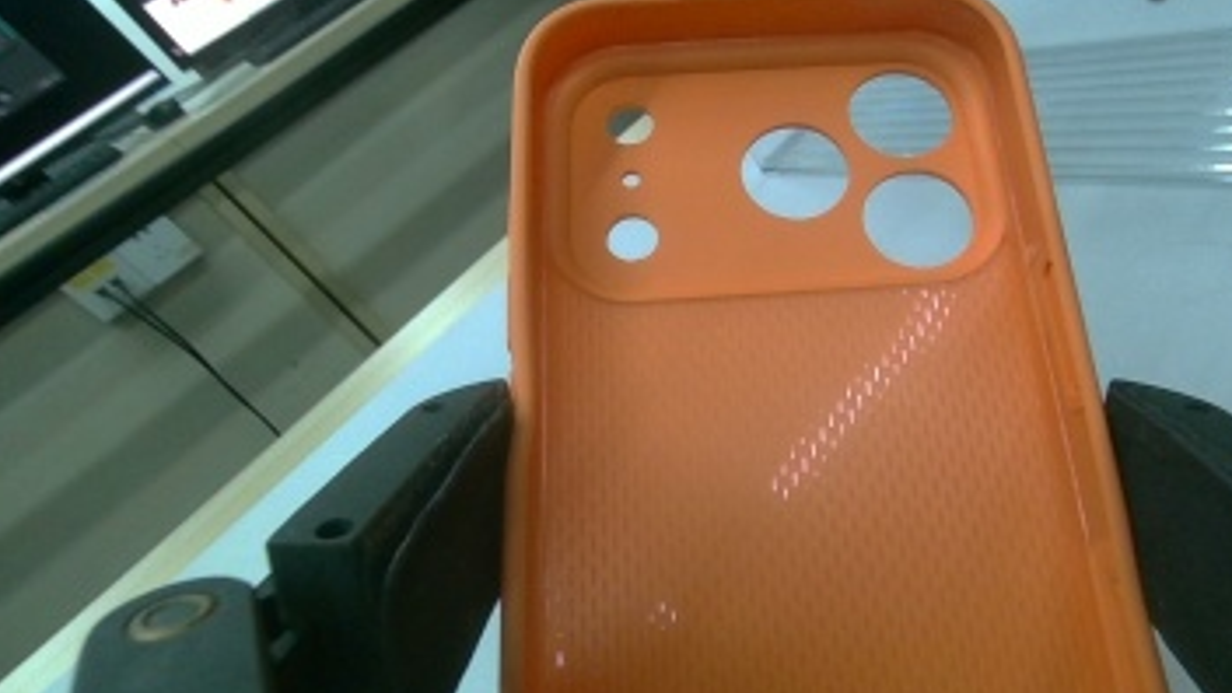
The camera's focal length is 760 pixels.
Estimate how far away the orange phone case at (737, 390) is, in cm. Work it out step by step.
Real size ≈ 6.7 cm
Edge pixels: (512, 390), (1097, 390)
Size in the image = 1097 - 512 = 585 px
Distance = focal length * real size / size in the image = 760 * 6.7 / 585 = 8.7 cm
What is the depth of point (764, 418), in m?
0.091
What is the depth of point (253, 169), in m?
1.246
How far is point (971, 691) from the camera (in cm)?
8.1
